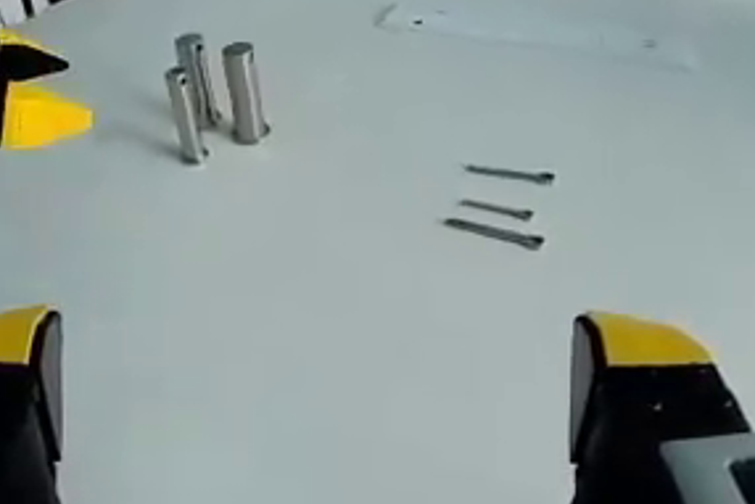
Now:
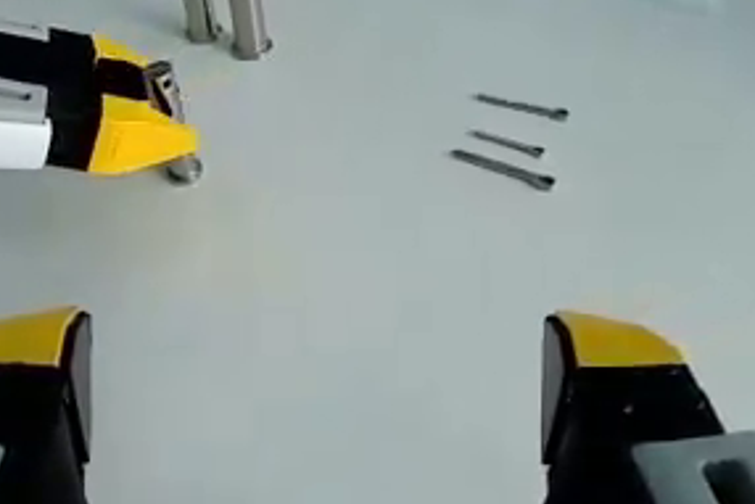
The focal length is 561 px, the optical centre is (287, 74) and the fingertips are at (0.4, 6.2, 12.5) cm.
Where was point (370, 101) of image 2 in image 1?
[365, 178]
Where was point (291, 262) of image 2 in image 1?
[295, 329]
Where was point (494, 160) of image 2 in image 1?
[486, 226]
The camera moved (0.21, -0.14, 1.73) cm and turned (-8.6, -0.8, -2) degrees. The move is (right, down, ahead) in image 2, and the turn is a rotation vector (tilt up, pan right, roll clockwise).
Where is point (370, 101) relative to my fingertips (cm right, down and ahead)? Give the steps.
Same point in image 1: (365, 178)
Lens distortion: small
Corrected for the turn = (365, 178) rotated by (8.6, 0.8, 2) degrees = (369, 96)
Parallax in y = 96 - 101 = -5 px, too small to triangulate
Depth by eye ≈ 30.6 cm
Right of the camera = (x - centre x) * depth / focal length = (370 - 287) * 30.6 / 561 = 4.5 cm
Down from the camera = (y - centre y) * depth / focal length = (101 - 74) * 30.6 / 561 = 1.5 cm
Offset = (right, down, depth) - fingertips = (4.5, 1.5, 30.6) - (0.4, 6.2, 12.5) = (4.1, -4.7, 18.1) cm
Between the fingers? no
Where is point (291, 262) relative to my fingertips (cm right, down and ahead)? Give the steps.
Same point in image 1: (295, 329)
Lens distortion: too large to triangulate
Depth by eye ≈ 22.3 cm
Right of the camera ≈ 0.2 cm
Down from the camera ≈ 7.8 cm
Offset = (right, down, depth) - fingertips = (0.2, 7.8, 22.3) - (0.4, 6.2, 12.5) = (-0.2, 1.6, 9.8) cm
Between the fingers? no
